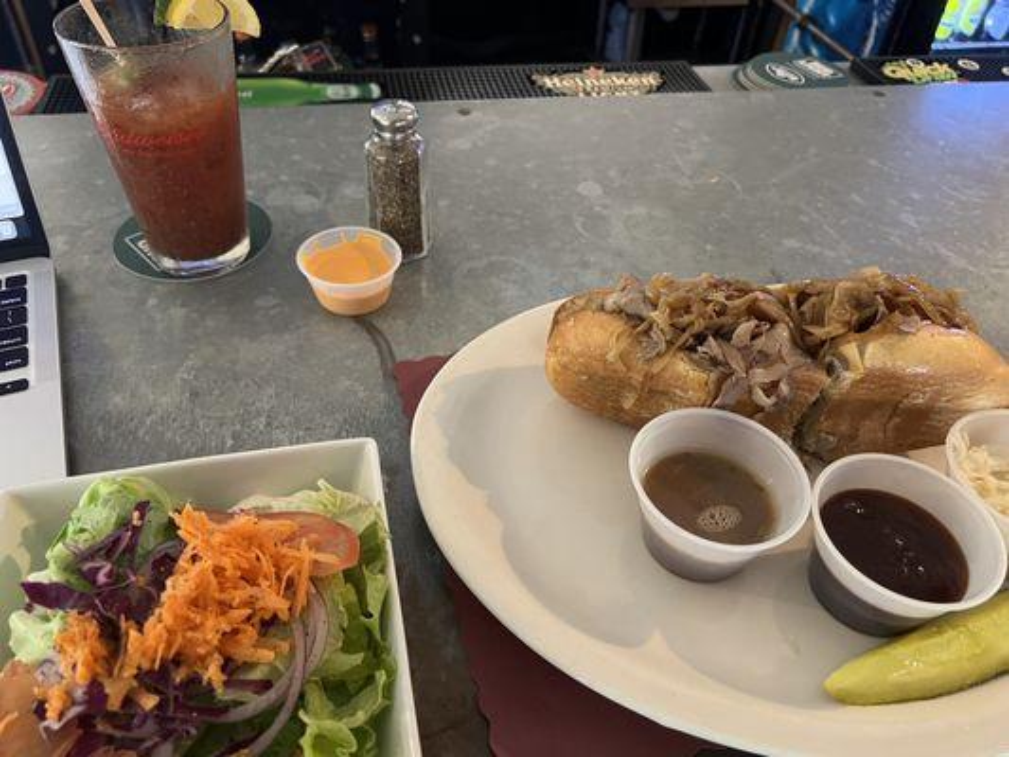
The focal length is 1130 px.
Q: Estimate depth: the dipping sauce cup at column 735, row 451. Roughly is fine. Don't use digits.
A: twenty inches
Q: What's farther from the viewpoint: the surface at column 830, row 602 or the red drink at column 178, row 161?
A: the red drink at column 178, row 161
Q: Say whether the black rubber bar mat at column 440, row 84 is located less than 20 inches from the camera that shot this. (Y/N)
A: N
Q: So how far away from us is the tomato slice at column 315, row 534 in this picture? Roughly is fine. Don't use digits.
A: seventeen inches
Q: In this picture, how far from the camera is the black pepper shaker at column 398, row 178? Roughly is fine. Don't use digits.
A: twenty-five inches
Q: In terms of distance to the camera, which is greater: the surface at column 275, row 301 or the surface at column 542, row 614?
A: the surface at column 275, row 301
